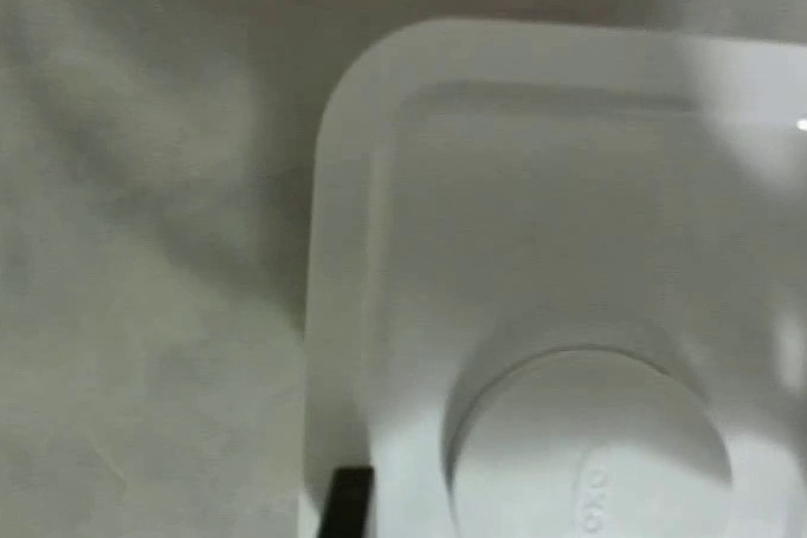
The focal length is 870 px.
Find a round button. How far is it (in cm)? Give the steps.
Pixel: (589, 465)
Opposite edges: (451, 485), (730, 485)
Size in the image = 730 - 451 = 279 px
Actual size ~ 5.2 cm
Depth = focal length * actual size / size in the image = 870 * 5.2 / 279 = 16.2 cm
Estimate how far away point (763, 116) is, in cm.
15.6
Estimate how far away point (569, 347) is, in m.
0.16
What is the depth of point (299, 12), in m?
0.30
